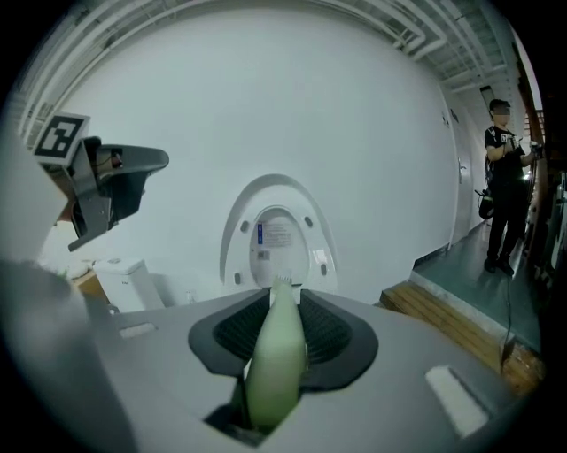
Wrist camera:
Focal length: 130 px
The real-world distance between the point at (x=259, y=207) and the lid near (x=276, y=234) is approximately 127 mm.
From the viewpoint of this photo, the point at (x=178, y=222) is 506 mm away.
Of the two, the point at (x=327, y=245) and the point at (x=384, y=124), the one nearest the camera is the point at (x=327, y=245).
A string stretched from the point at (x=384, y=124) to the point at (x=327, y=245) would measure 806 mm.
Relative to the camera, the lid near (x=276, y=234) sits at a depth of 515 mm.
